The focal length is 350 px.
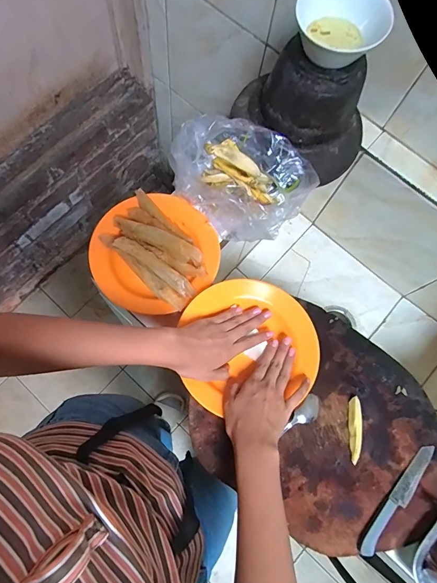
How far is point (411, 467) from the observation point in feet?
1.72

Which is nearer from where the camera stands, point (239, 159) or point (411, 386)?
point (411, 386)

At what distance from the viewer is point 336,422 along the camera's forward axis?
21.06 inches

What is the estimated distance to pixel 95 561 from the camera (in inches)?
7.68

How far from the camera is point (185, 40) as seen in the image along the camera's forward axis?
0.94 metres

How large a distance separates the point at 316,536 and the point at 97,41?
4.144 ft

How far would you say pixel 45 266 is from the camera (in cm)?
130.2

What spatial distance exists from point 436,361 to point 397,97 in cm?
58.6

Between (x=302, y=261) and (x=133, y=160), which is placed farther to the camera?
(x=133, y=160)

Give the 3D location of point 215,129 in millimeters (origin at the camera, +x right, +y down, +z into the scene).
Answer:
(-8, -277, 634)

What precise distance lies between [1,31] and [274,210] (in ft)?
2.52

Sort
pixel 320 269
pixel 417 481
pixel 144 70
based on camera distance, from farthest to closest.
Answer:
1. pixel 144 70
2. pixel 320 269
3. pixel 417 481

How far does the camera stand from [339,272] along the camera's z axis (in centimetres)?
96.0

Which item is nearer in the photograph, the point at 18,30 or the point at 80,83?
the point at 18,30

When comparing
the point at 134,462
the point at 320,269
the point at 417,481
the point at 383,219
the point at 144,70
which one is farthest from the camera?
the point at 144,70

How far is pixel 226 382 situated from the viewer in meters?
0.53

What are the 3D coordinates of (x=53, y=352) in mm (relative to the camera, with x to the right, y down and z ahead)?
(-177, 66, 359)

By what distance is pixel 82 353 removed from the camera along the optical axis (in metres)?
0.38

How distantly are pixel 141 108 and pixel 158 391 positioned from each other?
96.8 cm

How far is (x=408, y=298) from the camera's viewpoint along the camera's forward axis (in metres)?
0.93

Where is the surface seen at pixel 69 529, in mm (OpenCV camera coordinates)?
(-91, 146, 198)

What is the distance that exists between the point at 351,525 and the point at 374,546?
0.113 ft

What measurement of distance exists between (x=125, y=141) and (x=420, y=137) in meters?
0.90
